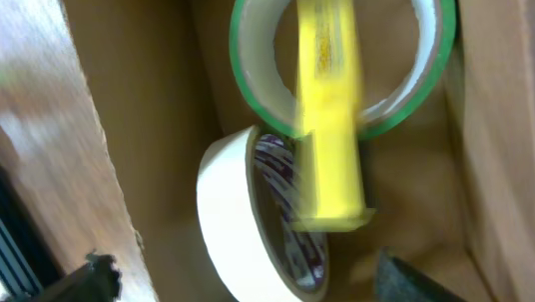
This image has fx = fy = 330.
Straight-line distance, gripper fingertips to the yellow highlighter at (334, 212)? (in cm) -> I'd put it at 4.0 centimetres.
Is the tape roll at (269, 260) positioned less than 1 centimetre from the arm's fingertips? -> no
